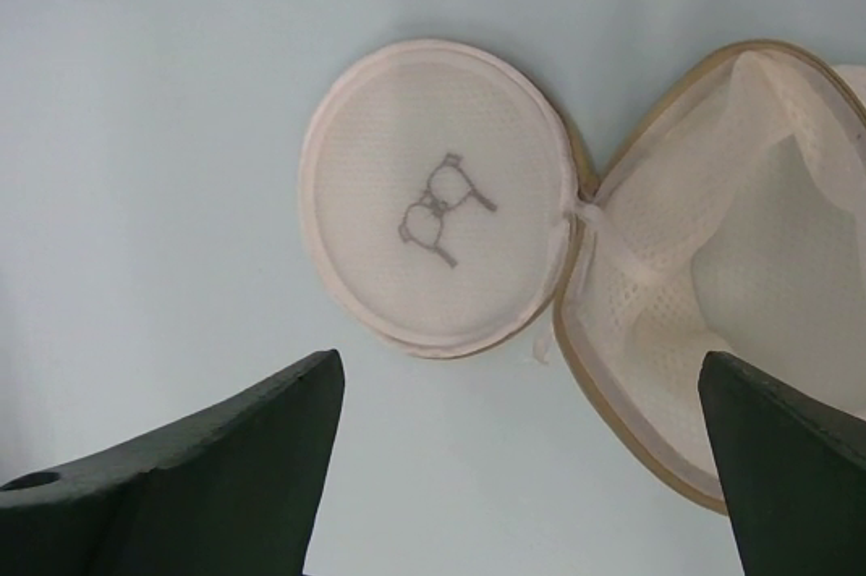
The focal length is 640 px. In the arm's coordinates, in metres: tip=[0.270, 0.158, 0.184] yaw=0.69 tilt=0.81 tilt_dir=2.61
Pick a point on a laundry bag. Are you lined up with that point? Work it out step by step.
Laundry bag: pixel (793, 216)
Spot straight below the gripper: (623, 294)
Gap right in the image ≈ 0.065 m
Gap up in the image ≈ 0.030 m
Image right, in the arm's axes = (cos(yaw), sin(yaw)) = (cos(0.69), sin(0.69)) = (0.771, 0.637)
Image up, in the arm's axes = (-sin(yaw), cos(yaw)) = (-0.637, 0.771)
Move = gap right × image right + gap up × image up = 0.065 × (0.771, 0.637) + 0.030 × (-0.637, 0.771) = (0.031, 0.065) m
Target = tip + move = (0.270, 0.158) + (0.031, 0.065) = (0.301, 0.223) m
Distance to move = √(0.031² + 0.065²) = 0.072 m
Lined up (within 0.02 m)? 0.072 ≥ 0.02, so no
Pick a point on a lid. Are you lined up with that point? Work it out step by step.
Lid: pixel (441, 186)
Spot straight below the gripper: (623, 294)
Gap right in the image ≈ -0.105 m
Gap up in the image ≈ 0.046 m
Image right, in the arm's axes = (cos(yaw), sin(yaw)) = (cos(0.69), sin(0.69)) = (0.771, 0.637)
Image up, in the arm's axes = (-sin(yaw), cos(yaw)) = (-0.637, 0.771)
Move = gap right × image right + gap up × image up = -0.105 × (0.771, 0.637) + 0.046 × (-0.637, 0.771) = (-0.110, -0.031) m
Target = tip + move = (0.270, 0.158) + (-0.110, -0.031) = (0.160, 0.127) m
Distance to move = √((-0.110)² + (-0.031)²) = 0.114 m
Lined up (within 0.02 m)? 0.114 ≥ 0.02, so no
